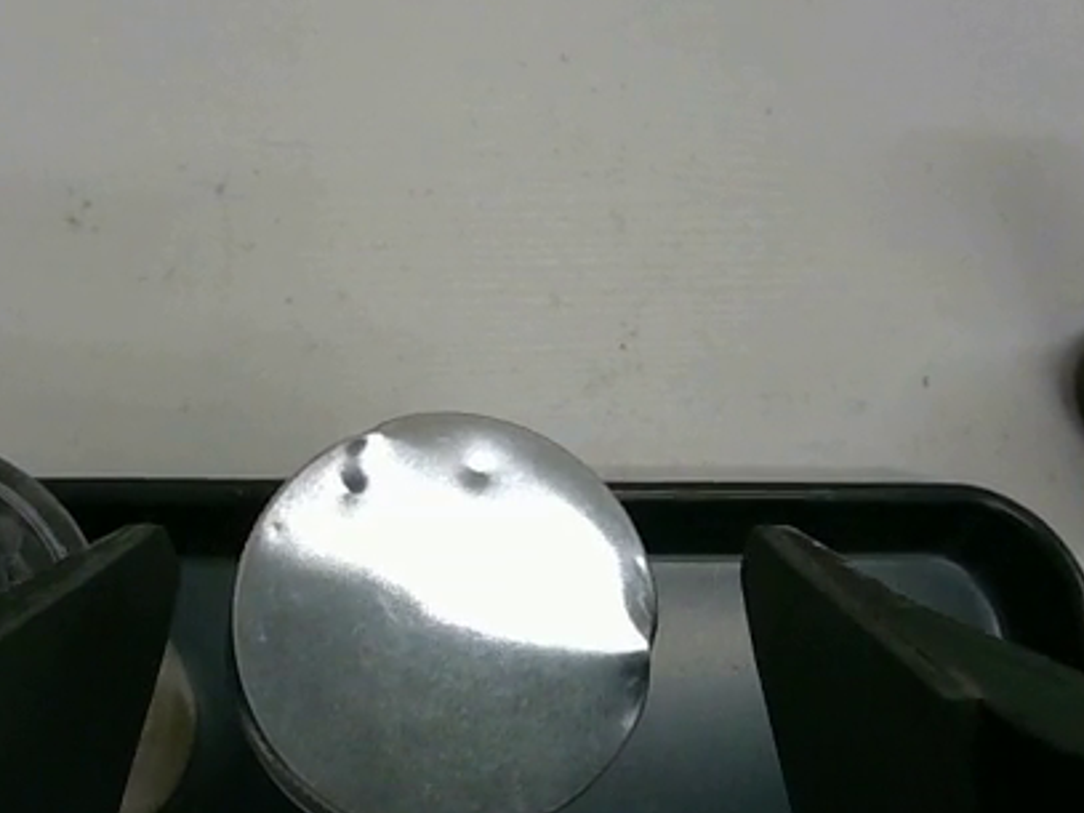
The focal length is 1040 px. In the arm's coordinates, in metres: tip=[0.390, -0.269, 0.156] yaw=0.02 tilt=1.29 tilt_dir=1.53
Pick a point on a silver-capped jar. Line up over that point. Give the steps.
Silver-capped jar: pixel (443, 595)
Going straight down, the gripper lands at: (453, 551)
Gap right in the picture ≈ -0.003 m
Gap up in the picture ≈ -0.009 m
Picture right, in the arm's axes = (cos(yaw), sin(yaw)) = (cos(0.02), sin(0.02)) = (1.000, 0.020)
Picture up, in the arm's axes = (-sin(yaw), cos(yaw)) = (-0.020, 1.000)
Move = gap right × picture right + gap up × picture up = -0.003 × (1.000, 0.020) + (-0.009) × (-0.020, 1.000) = (-0.003, -0.009) m
Target = tip + move = (0.390, -0.269) + (-0.003, -0.009) = (0.387, -0.278) m
Length of the move = √((-0.003)² + (-0.009)²) = 0.009 m
Lined up before the move (within 0.02 m)? 0.009 < 0.02, so yes
